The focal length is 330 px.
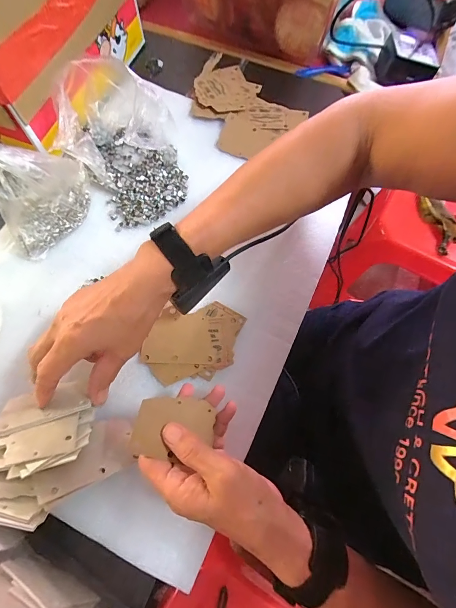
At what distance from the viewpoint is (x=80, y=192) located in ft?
1.34

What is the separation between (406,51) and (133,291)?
579mm

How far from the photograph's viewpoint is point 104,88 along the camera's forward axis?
397 mm

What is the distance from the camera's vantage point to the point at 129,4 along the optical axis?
18.67 inches

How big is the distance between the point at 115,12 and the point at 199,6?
19.4cm

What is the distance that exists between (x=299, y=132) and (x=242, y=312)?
0.603 feet

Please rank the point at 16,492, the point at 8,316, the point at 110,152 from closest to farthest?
the point at 16,492 → the point at 8,316 → the point at 110,152

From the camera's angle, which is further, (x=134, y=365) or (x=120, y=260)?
(x=120, y=260)

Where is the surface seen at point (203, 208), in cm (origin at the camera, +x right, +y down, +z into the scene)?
(-2.1, -8.1, 27.9)

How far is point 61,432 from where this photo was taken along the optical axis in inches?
10.85

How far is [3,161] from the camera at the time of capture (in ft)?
1.05

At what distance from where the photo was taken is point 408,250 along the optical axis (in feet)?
2.44

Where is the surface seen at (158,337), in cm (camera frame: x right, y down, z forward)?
(-7.4, 3.6, 34.7)

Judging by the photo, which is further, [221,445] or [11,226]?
[11,226]

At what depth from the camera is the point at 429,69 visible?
52.9 cm

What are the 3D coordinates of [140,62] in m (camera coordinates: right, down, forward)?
(-0.142, -0.391, 0.529)

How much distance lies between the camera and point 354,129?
26.3cm

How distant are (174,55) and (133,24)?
7.5 centimetres

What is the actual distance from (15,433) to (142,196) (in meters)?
0.28

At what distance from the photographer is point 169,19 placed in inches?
24.91

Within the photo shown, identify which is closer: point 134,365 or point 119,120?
point 134,365

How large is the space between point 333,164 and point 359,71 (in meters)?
0.39

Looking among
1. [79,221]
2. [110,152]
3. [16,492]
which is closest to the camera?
[16,492]
